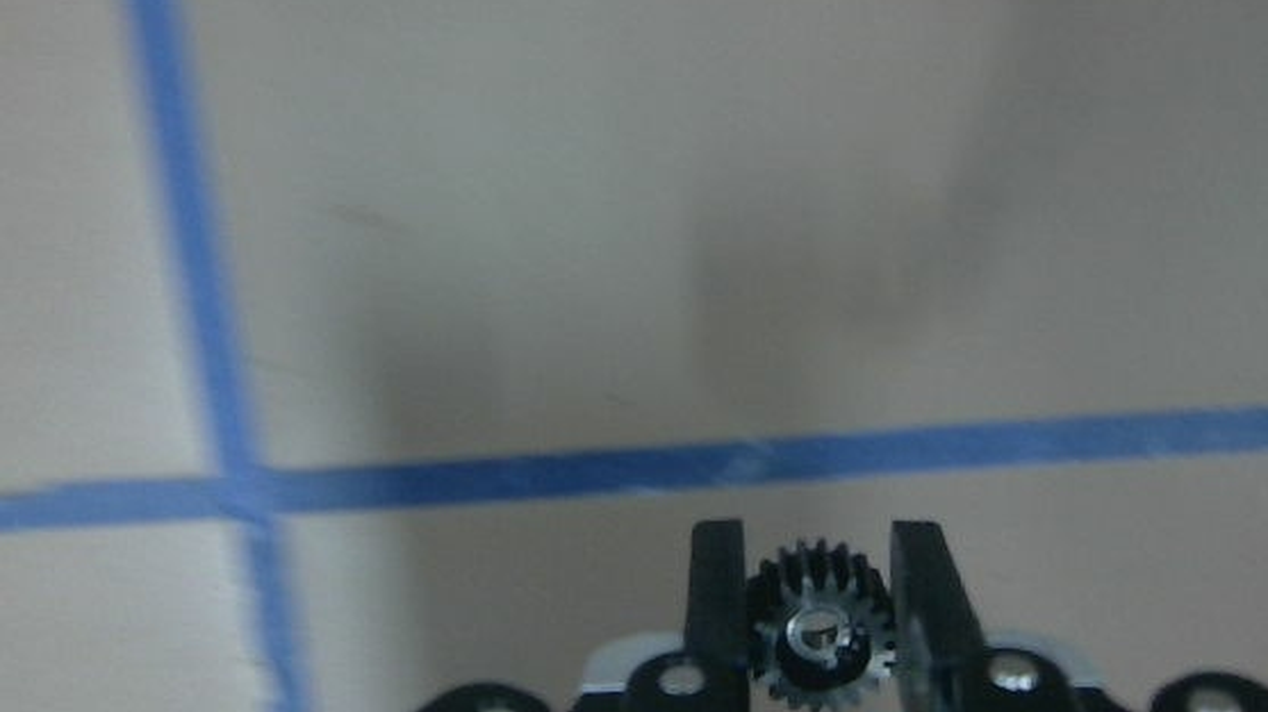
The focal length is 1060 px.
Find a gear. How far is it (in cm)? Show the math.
Location: (822, 619)
Endpoints: (821, 540), (821, 708)
Size in the image = 708 - 540 = 168 px
Actual size ≈ 2.3 cm
Depth = focal length · actual size / size in the image = 1060 · 2.3 / 168 = 14.5 cm
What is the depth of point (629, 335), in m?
0.215
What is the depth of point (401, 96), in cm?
20.5
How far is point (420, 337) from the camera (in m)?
0.214
